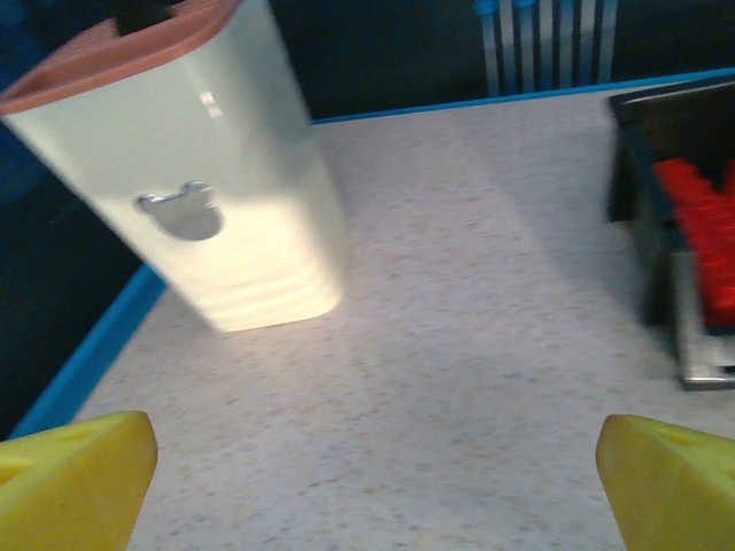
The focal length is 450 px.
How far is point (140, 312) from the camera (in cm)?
41.4
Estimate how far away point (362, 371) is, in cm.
29.5
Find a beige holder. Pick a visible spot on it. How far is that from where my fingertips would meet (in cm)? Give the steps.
Where the fingertips would meet: at (373, 439), depth ≈ 9.3 cm
Beige holder: at (172, 123), depth ≈ 22.0 cm
Forward = object depth − fingertip depth = 22.0 − 9.3 = 12.7 cm
Right of the fingertips ≈ -9.8 cm
Down from the fingertips ≈ -10.9 cm
Straight-line distance = √(forward² + right² + down²) = √(12.7² + (-9.8)² + (-10.9)²) = 19.4 cm
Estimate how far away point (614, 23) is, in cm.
42.0
